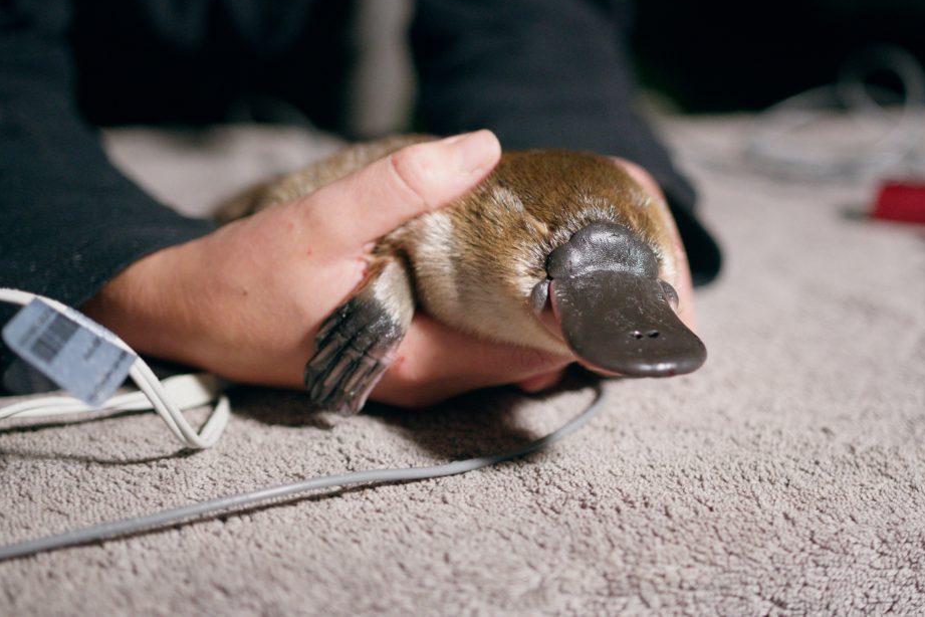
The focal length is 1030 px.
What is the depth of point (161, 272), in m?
0.340
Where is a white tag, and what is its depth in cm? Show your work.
Position in the image: (69, 351)
Edge pixels: (13, 318), (124, 381)
Apparent size = √((124 − 13)² + (381 − 318)²) = 128 px
Actual size ≈ 3.4 cm
Depth = focal length × actual size ÷ apparent size = 1030 × 3.4 ÷ 128 = 27.4 cm
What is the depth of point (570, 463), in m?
0.323
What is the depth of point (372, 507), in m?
0.298
